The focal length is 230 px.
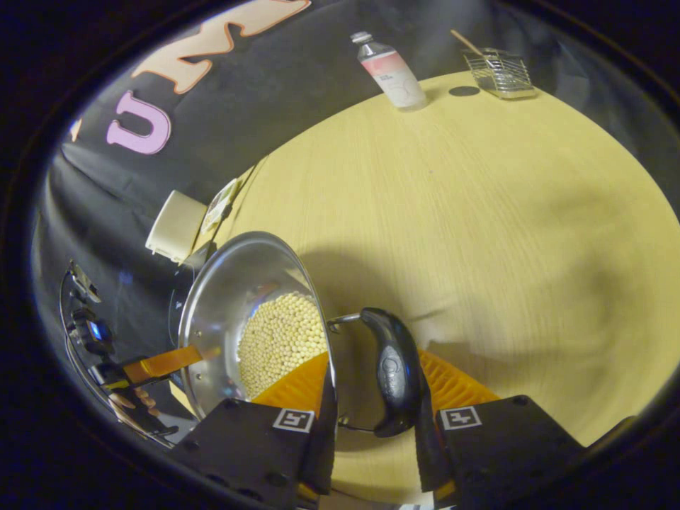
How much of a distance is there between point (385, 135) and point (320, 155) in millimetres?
135

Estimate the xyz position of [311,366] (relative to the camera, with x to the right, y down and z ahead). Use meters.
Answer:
(-0.019, 0.073, 0.117)

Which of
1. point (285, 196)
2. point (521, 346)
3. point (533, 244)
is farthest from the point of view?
point (285, 196)

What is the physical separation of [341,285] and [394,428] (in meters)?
0.165

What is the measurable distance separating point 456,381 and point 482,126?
0.302m

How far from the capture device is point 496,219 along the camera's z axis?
15.4 centimetres

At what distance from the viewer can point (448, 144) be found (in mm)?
217

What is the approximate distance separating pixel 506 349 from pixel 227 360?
0.328 meters

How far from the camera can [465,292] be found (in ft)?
0.494

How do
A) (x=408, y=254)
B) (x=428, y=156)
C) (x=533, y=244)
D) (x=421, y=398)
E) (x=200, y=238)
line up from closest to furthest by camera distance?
1. (x=421, y=398)
2. (x=533, y=244)
3. (x=408, y=254)
4. (x=428, y=156)
5. (x=200, y=238)

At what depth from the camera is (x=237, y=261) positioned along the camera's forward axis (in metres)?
0.245

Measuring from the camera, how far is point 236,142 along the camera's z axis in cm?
50.7

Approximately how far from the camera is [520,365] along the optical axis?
0.101 m

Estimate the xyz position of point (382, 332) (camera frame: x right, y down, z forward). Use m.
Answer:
(0.021, 0.045, 0.108)

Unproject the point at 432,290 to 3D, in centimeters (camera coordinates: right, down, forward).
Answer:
(7.3, 3.3, 16.8)

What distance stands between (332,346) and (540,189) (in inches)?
8.68

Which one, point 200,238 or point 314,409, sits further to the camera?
point 200,238

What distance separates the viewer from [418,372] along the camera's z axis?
0.089 meters

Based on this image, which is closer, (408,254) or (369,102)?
(408,254)

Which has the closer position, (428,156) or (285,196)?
(428,156)

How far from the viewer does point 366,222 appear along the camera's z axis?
9.58 inches

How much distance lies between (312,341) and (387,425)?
13.6cm

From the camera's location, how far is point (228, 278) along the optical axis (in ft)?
0.850
